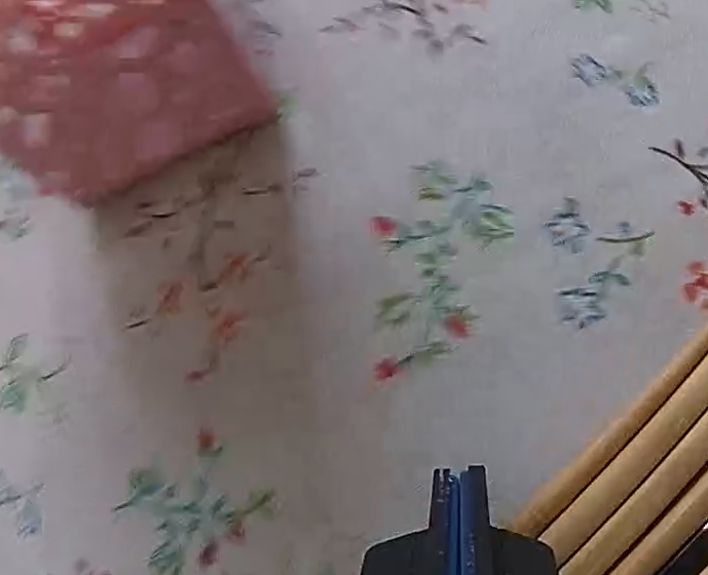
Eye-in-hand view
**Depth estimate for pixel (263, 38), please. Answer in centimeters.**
I'd say 17.7 cm.

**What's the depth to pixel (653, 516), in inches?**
Close to 4.4 in.

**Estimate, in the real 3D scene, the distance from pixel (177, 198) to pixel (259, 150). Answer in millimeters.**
They're about 25 mm apart.

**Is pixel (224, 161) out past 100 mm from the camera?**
yes

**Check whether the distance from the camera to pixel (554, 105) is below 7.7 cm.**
no

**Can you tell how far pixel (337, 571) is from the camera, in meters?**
Close to 0.125 m.

